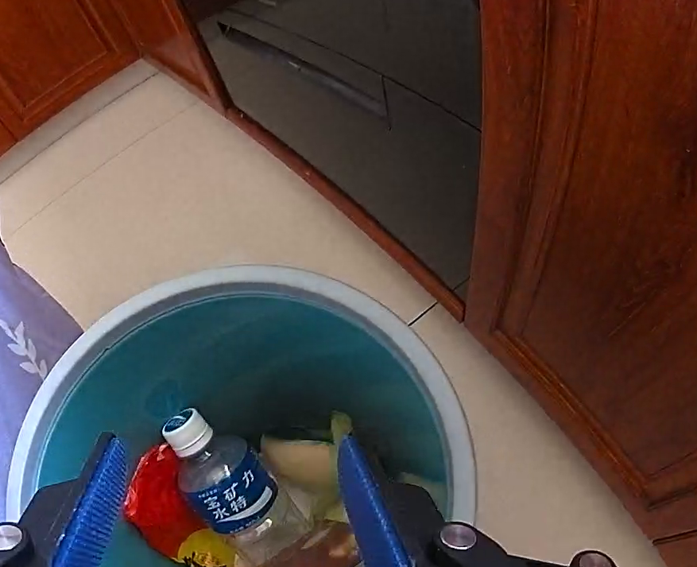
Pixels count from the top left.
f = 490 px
The surface at [67, 33] is how far from the camera?
Depth: 0.975 m.
Can you see whether the surface at [456, 81] or the surface at [288, 202] is farther from the camera?
Farther: the surface at [288, 202]
How distant is the surface at [456, 81] from the surface at [112, 146]?
I'd say 0.988 m.
The surface at [112, 146] and the surface at [82, 350]: which one is nearer to the camera?
The surface at [82, 350] sits closer.
Work out how far the surface at [453, 211] is from the camera's viewpoint.
It's 0.482 m away.
I'd like the distance from the camera to the surface at [433, 346].
0.676 m.
